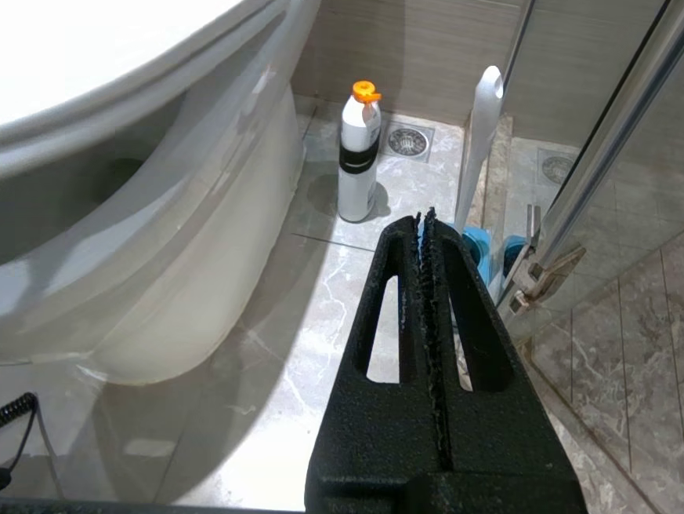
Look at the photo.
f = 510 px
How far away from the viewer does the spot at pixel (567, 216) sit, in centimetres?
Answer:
38.0 centimetres
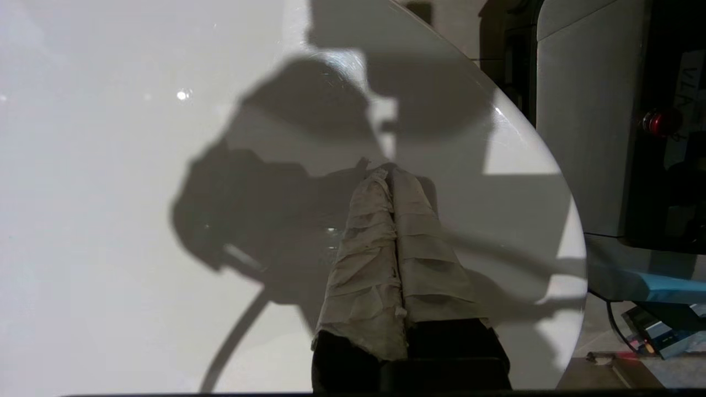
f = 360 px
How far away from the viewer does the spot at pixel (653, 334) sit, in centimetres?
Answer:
70.7 centimetres
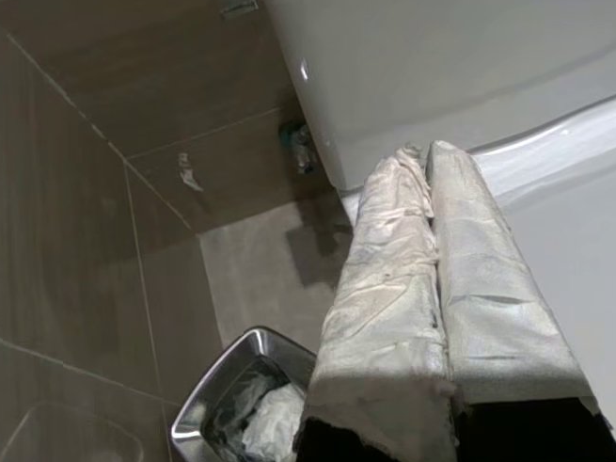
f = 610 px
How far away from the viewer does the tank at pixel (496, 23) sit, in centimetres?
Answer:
43.2 centimetres
